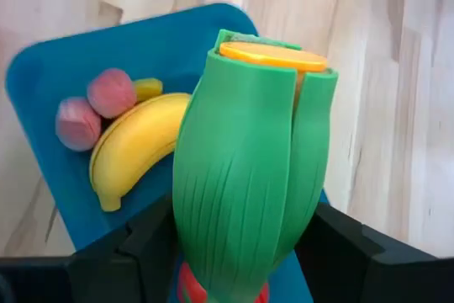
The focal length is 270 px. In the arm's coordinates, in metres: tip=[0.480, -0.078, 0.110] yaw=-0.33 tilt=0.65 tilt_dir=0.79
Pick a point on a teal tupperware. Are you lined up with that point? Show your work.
Teal tupperware: at (47, 71)
Where the gripper would land, going straight down: (233, 196)
Gap right in the picture ≈ -0.090 m
Gap up in the picture ≈ 0.076 m
Picture right, in the arm's axes = (cos(yaw), sin(yaw)) = (cos(-0.33), sin(-0.33)) = (0.946, -0.324)
Picture up, in the arm's axes = (-sin(yaw), cos(yaw)) = (0.324, 0.946)
Move = gap right × picture right + gap up × picture up = -0.090 × (0.946, -0.324) + 0.076 × (0.324, 0.946) = (-0.061, 0.101) m
Goal = tip + move = (0.480, -0.078) + (-0.061, 0.101) = (0.419, 0.023) m
Distance to move = √((-0.061)² + 0.101²) = 0.118 m
Lined up (within 0.02 m)? 0.118 ≥ 0.02, so no
